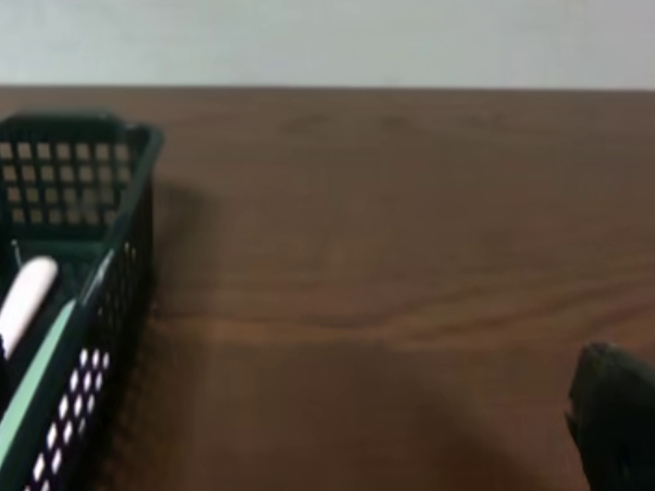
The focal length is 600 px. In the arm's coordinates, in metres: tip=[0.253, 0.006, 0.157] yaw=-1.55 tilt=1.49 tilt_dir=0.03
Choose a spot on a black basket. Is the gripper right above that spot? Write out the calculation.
Black basket: pixel (67, 234)
Going straight down, the gripper lands: below the image
Offset right in the image ≈ -0.150 m
Offset up in the image ≈ 0.251 m
Image right, in the arm's axes = (cos(yaw), sin(yaw)) = (cos(-1.55), sin(-1.55)) = (0.021, -1.000)
Image up, in the arm's axes = (-sin(yaw), cos(yaw)) = (1.000, 0.021)
Move = offset right × image right + offset up × image up = -0.150 × (0.021, -1.000) + 0.251 × (1.000, 0.021) = (0.248, 0.155) m
Goal = tip + move = (0.253, 0.006) + (0.248, 0.155) = (0.501, 0.161) m
Length of the move = √(0.248² + 0.155²) = 0.292 m
Lined up (within 0.02 m)? 0.292 ≥ 0.02, so no
